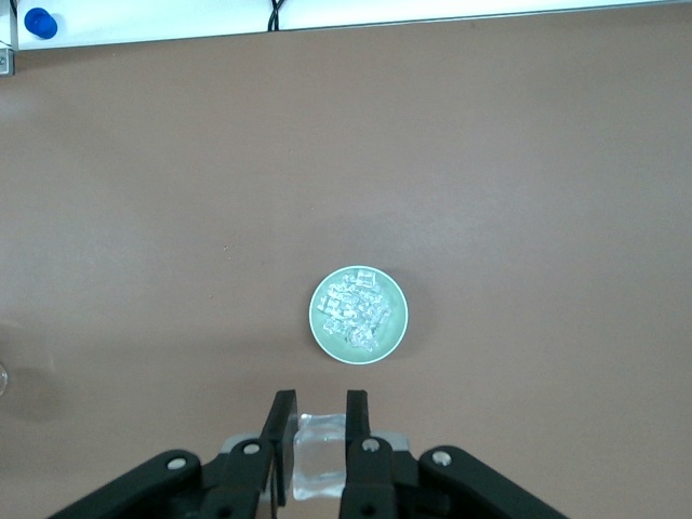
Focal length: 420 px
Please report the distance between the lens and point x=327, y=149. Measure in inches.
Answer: About 24.8 in
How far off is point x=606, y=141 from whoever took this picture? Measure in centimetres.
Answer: About 60.8 cm
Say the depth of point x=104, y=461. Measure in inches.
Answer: About 25.1 in
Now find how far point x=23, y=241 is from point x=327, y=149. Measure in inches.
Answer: About 19.6 in
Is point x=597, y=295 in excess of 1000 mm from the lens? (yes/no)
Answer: No
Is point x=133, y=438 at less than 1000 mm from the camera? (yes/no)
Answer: Yes
